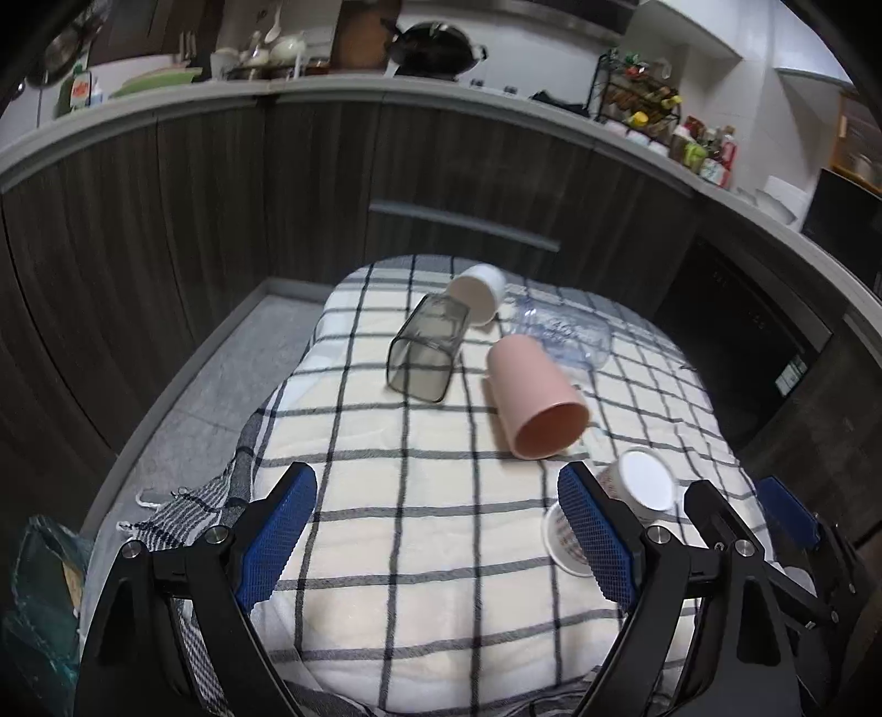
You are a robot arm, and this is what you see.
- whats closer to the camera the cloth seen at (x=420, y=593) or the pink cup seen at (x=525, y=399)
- The cloth
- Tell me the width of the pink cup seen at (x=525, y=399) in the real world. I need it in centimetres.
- 6.6 centimetres
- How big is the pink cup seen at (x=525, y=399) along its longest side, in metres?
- 0.121 metres
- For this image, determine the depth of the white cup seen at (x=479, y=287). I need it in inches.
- 15.3 inches
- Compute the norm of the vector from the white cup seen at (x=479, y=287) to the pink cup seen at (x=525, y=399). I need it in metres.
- 0.175 metres
